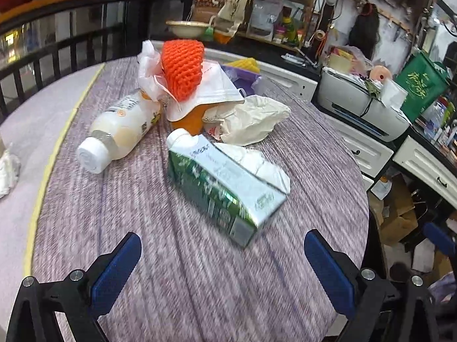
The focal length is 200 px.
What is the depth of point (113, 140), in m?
0.192
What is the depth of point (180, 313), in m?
0.130
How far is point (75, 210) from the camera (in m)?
0.171
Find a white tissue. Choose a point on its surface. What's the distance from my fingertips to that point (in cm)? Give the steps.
Where the fingertips would meet: pixel (222, 227), depth ≈ 13.1 cm
White tissue: pixel (250, 159), depth ≈ 23.8 cm
Ahead = object depth − fingertip depth = 23.8 − 13.1 = 10.7 cm
Right of the fingertips ≈ 3.3 cm
Down from the fingertips ≈ -5.3 cm
Total distance = √(ahead² + right² + down²) = √(10.7² + 3.3² + (-5.3)²) = 12.4 cm
